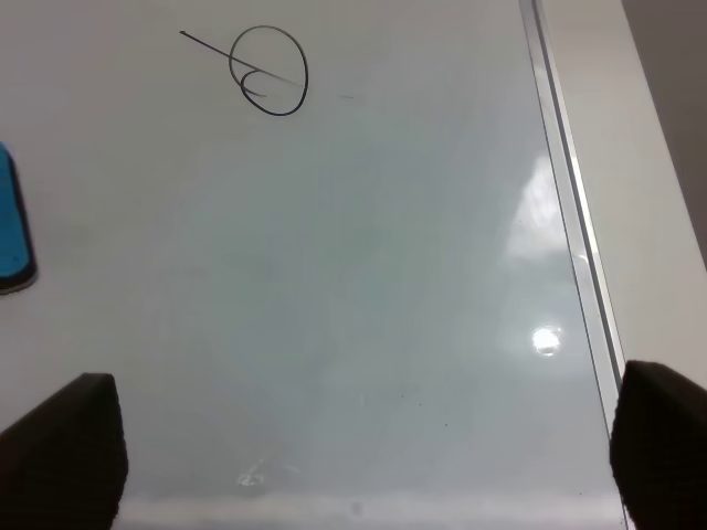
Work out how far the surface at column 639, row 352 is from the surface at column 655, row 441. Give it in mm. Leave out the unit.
349
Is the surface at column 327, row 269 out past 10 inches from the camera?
Yep.
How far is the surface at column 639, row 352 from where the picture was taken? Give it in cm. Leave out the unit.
42.9
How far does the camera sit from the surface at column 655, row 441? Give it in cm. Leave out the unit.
10.8
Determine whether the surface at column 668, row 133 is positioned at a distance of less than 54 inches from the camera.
Yep.
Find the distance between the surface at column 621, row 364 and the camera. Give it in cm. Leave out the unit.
42.3
